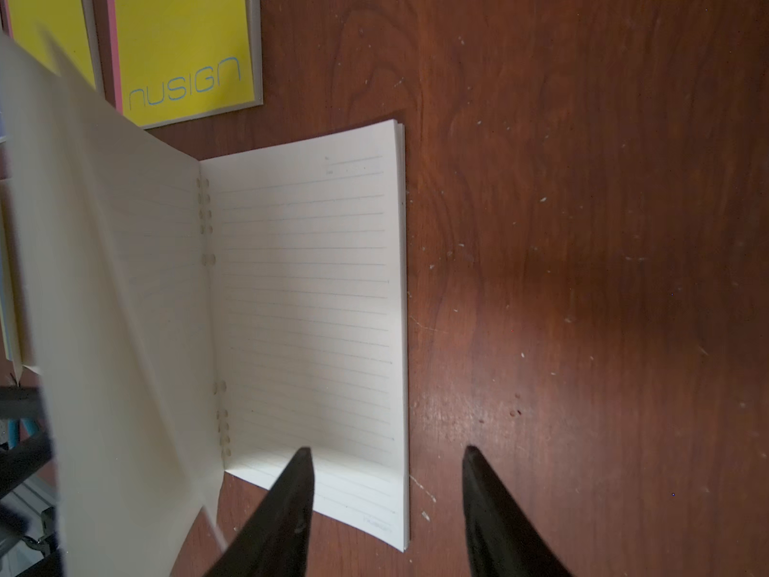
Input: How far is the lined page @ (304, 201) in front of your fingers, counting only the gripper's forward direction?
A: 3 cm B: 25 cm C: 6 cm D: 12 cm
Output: D: 12 cm
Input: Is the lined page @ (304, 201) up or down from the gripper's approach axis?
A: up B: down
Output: A: up
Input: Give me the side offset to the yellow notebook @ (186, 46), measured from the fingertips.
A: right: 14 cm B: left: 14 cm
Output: B: left: 14 cm
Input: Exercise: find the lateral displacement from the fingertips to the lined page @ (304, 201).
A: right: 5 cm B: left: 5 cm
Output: B: left: 5 cm
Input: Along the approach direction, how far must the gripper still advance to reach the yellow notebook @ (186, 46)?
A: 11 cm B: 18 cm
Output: B: 18 cm
